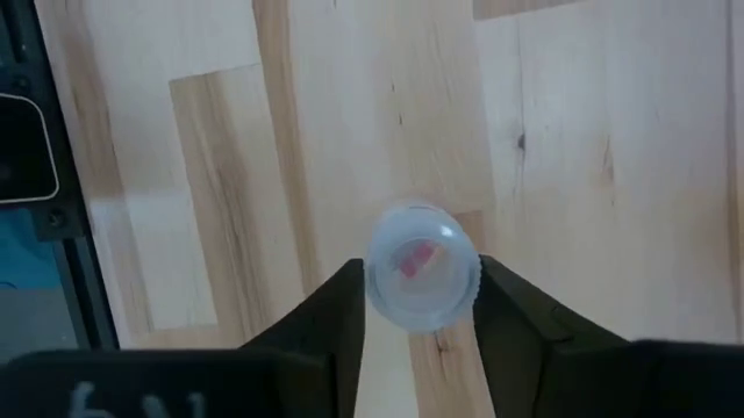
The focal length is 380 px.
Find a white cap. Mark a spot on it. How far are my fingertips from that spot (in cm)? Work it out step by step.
Where the fingertips would meet: pixel (414, 277), depth ≈ 10.9 cm
White cap: pixel (422, 262), depth ≈ 9.8 cm
Forward = object depth - fingertip depth = 9.8 - 10.9 = -1.1 cm
Right of the fingertips ≈ 0.1 cm
Down from the fingertips ≈ -0.6 cm
Straight-line distance = √(forward² + right² + down²) = √((-1.1)² + 0.1² + (-0.6)²) = 1.3 cm
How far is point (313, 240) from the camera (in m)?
0.161
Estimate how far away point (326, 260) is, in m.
0.162
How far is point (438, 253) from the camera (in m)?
0.097
